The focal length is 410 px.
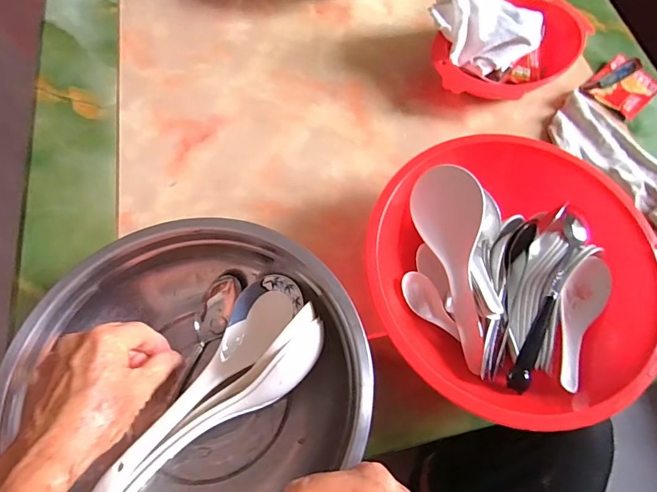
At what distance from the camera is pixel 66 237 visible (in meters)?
0.424

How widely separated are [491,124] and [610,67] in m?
0.194

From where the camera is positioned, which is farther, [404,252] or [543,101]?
[543,101]

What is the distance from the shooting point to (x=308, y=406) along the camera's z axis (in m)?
0.358

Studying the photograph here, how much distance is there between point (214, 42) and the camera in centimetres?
52.5

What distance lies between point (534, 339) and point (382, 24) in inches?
17.19

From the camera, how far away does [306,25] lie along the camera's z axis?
1.764 feet

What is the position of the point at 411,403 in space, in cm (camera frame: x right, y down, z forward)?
(7.4, 13.8, 36.5)

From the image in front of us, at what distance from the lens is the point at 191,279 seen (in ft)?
1.361

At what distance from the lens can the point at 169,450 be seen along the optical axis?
32.4cm

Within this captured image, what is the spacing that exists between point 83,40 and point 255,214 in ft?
1.093

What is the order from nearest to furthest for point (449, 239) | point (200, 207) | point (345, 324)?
point (345, 324) < point (449, 239) < point (200, 207)

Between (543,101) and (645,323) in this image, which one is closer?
(645,323)

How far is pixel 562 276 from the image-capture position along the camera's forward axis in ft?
1.157

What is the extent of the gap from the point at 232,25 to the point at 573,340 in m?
0.537

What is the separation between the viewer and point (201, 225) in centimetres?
36.1

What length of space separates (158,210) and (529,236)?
1.206 ft

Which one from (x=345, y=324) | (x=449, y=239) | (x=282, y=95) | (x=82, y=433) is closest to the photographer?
(x=82, y=433)

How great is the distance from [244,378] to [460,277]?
19.7cm

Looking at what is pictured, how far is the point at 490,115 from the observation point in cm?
48.2

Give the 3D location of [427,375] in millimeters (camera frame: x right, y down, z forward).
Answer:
(74, 95, 306)

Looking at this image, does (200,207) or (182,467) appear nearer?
(182,467)

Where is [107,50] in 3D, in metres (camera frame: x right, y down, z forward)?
(-0.273, -0.244, 0.520)
